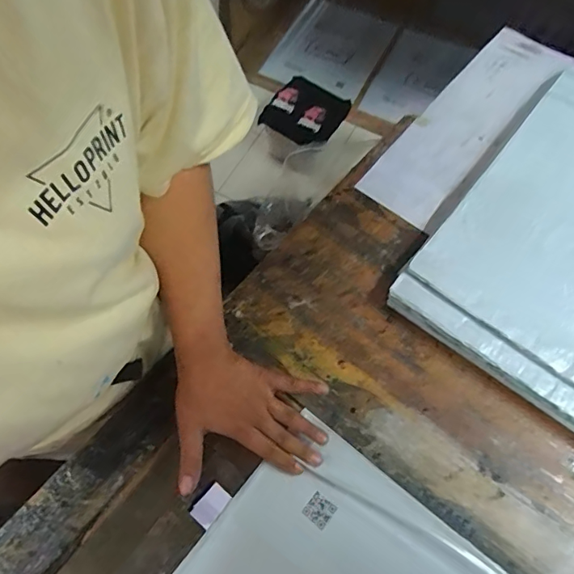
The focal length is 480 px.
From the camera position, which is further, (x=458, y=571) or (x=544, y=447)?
(x=544, y=447)

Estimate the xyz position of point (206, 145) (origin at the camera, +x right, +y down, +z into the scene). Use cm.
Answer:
(-6.4, -11.3, 38.0)

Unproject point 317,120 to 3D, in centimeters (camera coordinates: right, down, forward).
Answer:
(10.5, -57.7, 165.8)

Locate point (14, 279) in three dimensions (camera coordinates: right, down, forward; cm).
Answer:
(-14.1, -0.4, 24.7)

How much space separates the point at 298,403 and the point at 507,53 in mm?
732

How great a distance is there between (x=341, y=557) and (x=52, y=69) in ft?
1.713

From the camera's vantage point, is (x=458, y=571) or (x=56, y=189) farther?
(x=458, y=571)

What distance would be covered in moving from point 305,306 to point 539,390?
299 millimetres

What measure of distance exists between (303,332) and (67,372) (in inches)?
13.42

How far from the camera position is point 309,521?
533 mm

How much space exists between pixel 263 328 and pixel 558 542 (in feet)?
1.359

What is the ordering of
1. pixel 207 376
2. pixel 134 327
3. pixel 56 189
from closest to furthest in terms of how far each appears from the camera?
pixel 56 189
pixel 134 327
pixel 207 376

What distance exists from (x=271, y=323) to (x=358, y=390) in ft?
0.460

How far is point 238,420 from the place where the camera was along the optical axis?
51.5 cm

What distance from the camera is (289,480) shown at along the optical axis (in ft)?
1.791

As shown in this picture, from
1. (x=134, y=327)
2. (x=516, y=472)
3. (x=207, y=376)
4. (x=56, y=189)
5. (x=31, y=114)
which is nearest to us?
(x=31, y=114)

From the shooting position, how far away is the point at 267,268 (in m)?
0.659

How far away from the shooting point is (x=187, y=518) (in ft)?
1.753

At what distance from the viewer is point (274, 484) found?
545mm

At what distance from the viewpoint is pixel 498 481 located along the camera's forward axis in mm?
553

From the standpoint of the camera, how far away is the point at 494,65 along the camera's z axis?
84.5 cm

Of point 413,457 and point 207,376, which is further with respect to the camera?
point 413,457

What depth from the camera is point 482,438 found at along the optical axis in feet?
1.874
